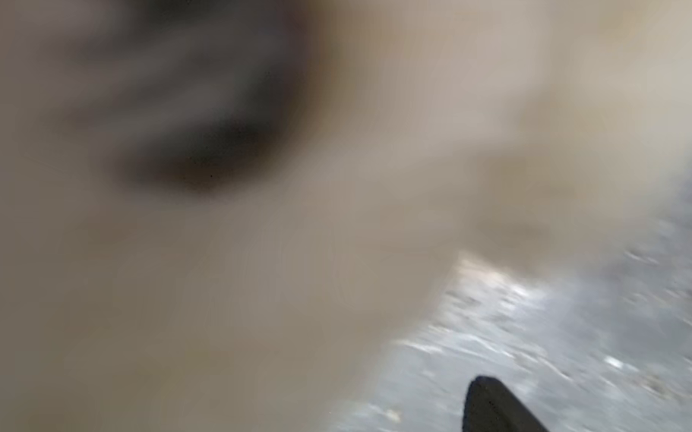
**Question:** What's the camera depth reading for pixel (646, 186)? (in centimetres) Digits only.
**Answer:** 11.5

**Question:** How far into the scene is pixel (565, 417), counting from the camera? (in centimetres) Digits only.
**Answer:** 14.2

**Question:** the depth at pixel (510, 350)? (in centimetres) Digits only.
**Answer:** 13.2

